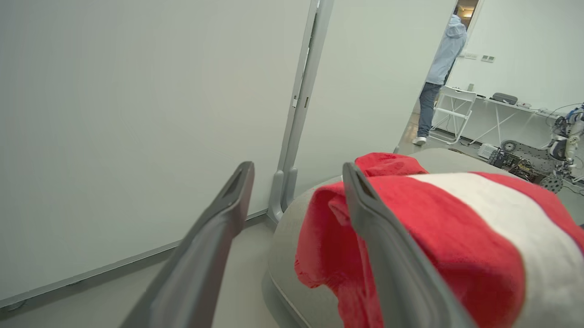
[request] What is the distance between the camera and pixel (462, 121)? No need to be exact. Don't use digits.
[reply] three hundred thirty-two centimetres
[request] If I'm looking through this camera, how far away is pixel (410, 32)? No need to be exact. Don't use digits.
[reply] ninety-seven centimetres
[request] i need the depth for pixel (520, 36)
No need to be exact. Don't use digits.
[reply] two hundred eighty-five centimetres
[request] Please tell me the depth of pixel (171, 99) as seen from the camera. No need to be exact. Don't use digits.
[reply] forty-five centimetres
[request] What is the direct line distance between pixel (152, 80) and pixel (462, 121)? No need to be exact. Don't use digits.
[reply] four hundred nine centimetres
[request] Taking depth into account, what's the distance between pixel (115, 130) and pixel (520, 36)? No need to be exact. Don't use digits.
[reply] four hundred fifty-three centimetres
